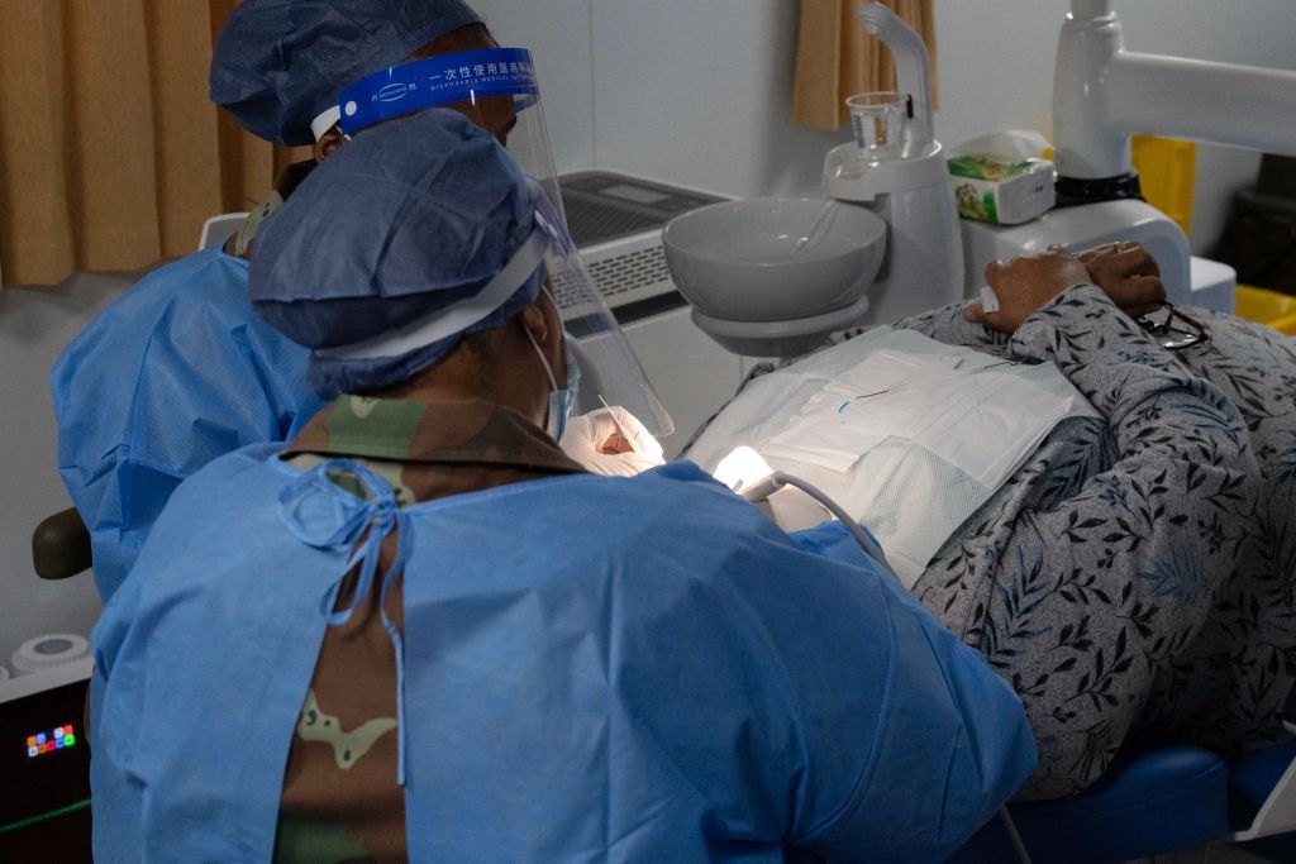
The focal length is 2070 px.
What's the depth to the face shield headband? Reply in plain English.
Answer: The distance from the camera to the face shield headband is 1.78m.
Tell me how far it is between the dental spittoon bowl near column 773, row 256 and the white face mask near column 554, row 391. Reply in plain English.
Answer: The distance from the dental spittoon bowl near column 773, row 256 to the white face mask near column 554, row 391 is 0.89m.
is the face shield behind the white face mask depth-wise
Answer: Yep.
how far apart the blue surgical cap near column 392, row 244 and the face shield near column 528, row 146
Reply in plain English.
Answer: A straight line from the blue surgical cap near column 392, row 244 to the face shield near column 528, row 146 would be 0.53m long.
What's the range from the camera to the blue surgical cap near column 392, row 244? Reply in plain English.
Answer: Judging by eye, the blue surgical cap near column 392, row 244 is 1.39m from the camera.
